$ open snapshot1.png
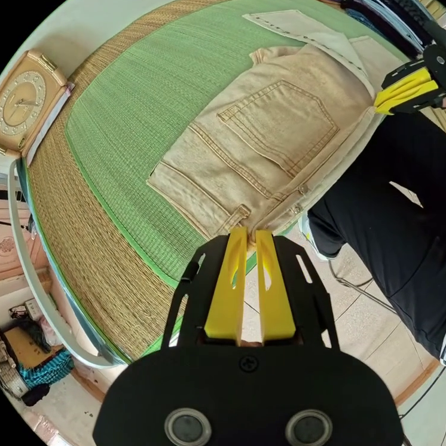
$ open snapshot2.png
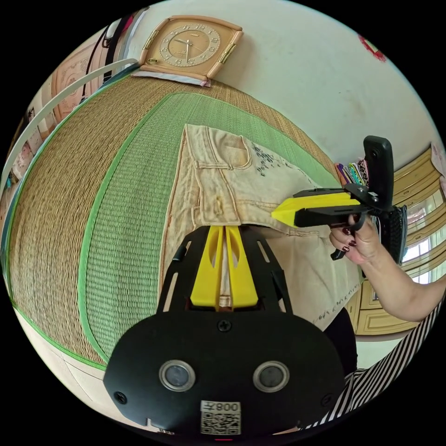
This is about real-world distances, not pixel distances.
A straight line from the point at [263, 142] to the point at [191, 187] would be 13 inches long.
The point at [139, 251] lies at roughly 6 inches from the camera.
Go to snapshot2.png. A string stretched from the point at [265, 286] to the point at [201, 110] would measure 19 inches.
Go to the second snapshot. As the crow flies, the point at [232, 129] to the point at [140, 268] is 17 inches.
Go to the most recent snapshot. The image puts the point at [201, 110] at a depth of 12 inches.
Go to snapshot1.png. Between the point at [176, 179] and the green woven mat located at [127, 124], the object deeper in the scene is the green woven mat located at [127, 124].
